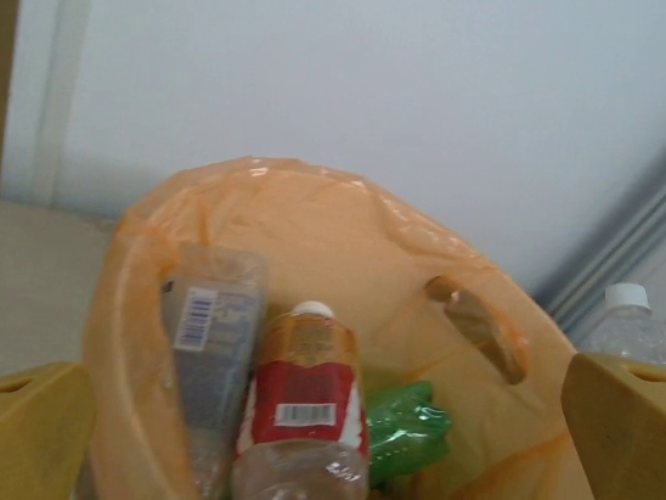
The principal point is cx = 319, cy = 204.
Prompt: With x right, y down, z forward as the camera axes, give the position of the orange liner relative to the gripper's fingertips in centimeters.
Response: [-1.2, -5.2, 21.5]

